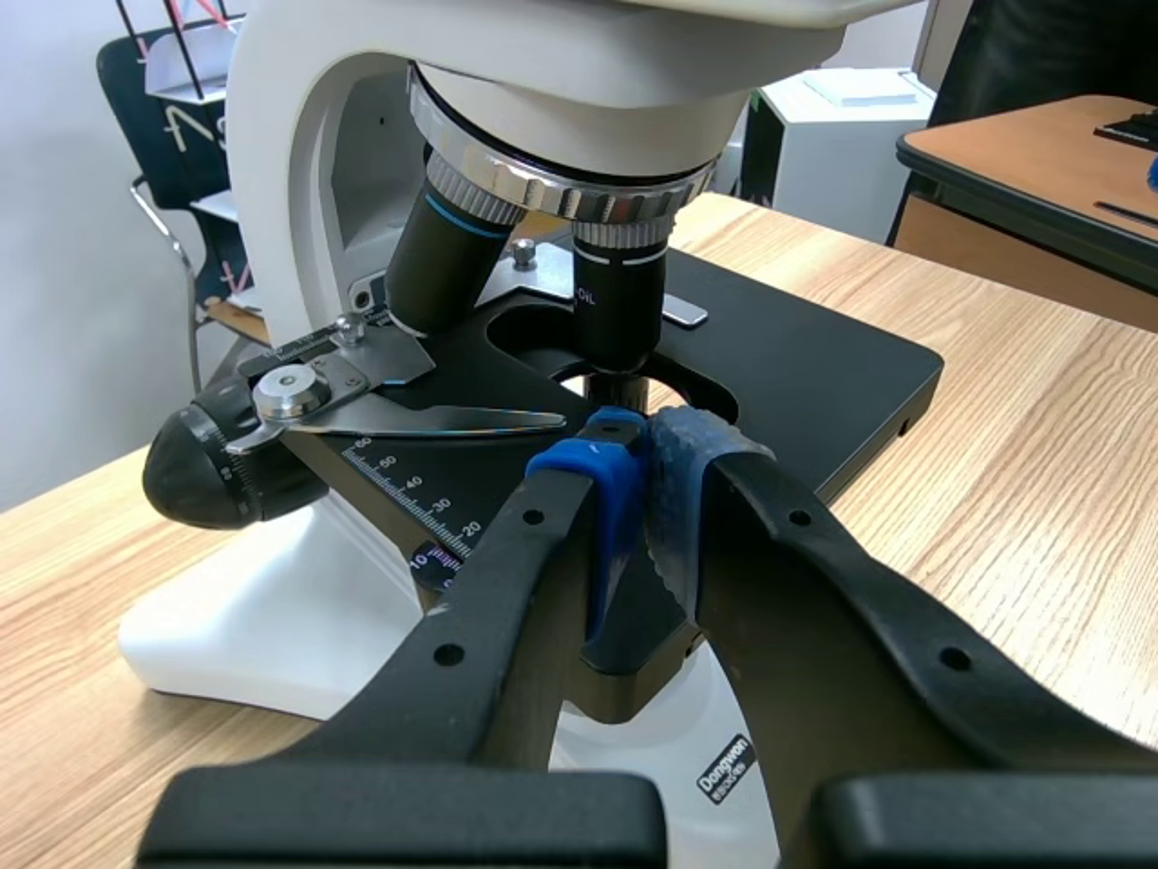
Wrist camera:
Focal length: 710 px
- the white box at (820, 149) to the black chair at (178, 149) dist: 1390 mm
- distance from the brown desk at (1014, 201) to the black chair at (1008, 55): 523 mm
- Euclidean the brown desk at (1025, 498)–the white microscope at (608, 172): 387 mm
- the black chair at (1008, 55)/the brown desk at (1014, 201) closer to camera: the brown desk
